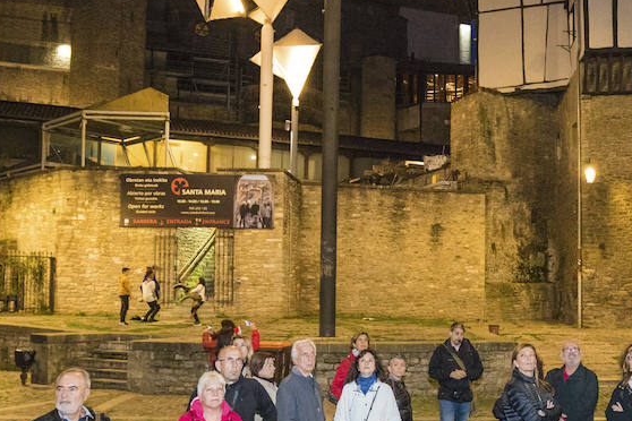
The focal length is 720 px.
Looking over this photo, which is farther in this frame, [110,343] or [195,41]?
[195,41]

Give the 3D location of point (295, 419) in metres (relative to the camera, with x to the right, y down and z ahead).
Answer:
(-0.13, 1.59, 5.49)

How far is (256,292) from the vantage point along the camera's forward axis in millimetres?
20160

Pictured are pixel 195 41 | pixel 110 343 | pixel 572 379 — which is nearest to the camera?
pixel 572 379

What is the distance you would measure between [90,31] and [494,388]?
1193 inches

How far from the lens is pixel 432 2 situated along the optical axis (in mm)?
50176

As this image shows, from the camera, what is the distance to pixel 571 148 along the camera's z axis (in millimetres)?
24348

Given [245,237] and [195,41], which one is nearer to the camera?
[245,237]

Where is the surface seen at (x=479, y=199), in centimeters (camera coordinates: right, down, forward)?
(570, -36, 2441)

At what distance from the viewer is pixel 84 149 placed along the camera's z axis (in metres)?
22.0

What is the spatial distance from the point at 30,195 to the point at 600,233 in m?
17.7

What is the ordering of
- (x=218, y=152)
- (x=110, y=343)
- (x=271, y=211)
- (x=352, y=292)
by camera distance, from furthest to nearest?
(x=218, y=152)
(x=352, y=292)
(x=271, y=211)
(x=110, y=343)

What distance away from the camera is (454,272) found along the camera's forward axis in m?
24.0

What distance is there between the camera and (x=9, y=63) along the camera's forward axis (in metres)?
37.3

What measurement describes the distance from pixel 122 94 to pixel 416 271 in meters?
19.9

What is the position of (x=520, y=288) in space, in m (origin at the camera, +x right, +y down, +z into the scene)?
(7.40, 2.80, 25.12)

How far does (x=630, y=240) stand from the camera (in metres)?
22.6

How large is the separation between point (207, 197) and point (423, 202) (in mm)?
7582

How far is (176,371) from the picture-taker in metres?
13.6

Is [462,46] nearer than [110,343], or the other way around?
[110,343]

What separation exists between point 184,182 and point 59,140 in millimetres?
13500

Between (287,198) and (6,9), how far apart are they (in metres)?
24.3

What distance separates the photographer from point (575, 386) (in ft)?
18.2
